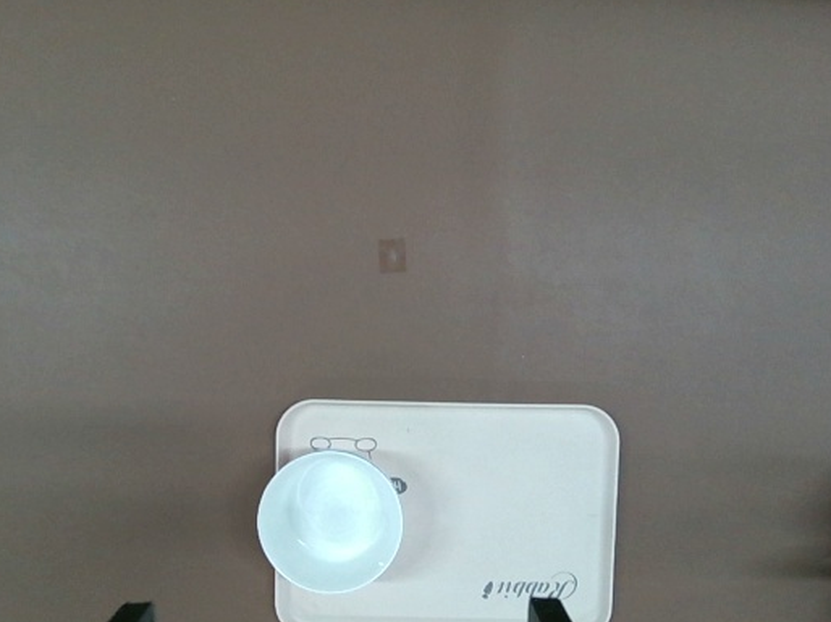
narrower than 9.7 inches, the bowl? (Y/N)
Y
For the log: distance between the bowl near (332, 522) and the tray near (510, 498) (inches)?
around 6.4 inches
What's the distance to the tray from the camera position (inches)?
around 22.3 inches
